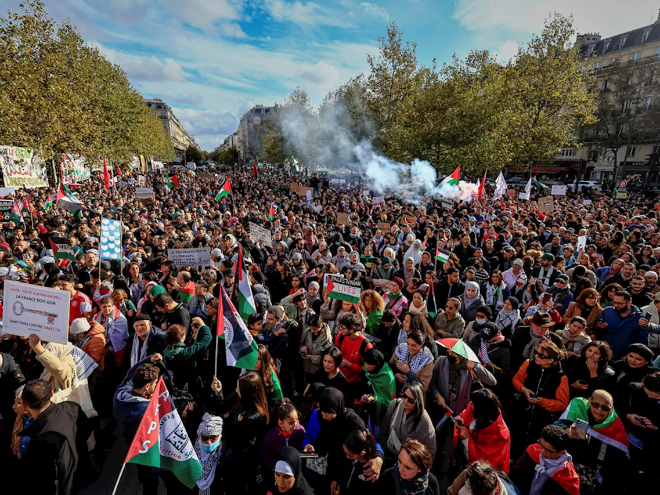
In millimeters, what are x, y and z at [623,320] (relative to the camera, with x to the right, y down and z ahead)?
(3938, 980, 5167)

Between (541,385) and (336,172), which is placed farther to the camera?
(336,172)

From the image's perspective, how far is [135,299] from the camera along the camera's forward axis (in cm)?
710

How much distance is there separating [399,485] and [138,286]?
604 centimetres

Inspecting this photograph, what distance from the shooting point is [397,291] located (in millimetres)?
6365

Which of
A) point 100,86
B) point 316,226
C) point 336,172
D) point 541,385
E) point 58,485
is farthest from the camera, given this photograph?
point 336,172

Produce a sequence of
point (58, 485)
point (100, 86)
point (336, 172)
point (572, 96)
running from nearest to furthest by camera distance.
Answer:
point (58, 485) < point (572, 96) < point (100, 86) < point (336, 172)

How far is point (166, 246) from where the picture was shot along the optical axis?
31.6ft

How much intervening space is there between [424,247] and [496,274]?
3364mm

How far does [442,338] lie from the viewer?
16.9 feet

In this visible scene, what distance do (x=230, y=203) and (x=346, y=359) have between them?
1676 cm

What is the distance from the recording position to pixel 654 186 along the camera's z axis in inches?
1359

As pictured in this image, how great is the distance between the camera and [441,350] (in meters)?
5.15

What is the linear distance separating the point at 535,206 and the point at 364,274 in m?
12.6

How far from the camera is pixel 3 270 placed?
690 cm

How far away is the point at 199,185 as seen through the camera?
31.1 metres

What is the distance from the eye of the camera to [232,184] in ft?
114

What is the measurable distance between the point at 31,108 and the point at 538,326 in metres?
22.1

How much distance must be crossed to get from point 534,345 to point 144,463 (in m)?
4.41

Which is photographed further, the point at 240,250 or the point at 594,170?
the point at 594,170

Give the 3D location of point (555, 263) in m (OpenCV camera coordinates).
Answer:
(4.36, 0.31, 7.42)

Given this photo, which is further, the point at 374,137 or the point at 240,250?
the point at 374,137

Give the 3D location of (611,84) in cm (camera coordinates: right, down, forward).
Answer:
(3055, -1771, 4179)
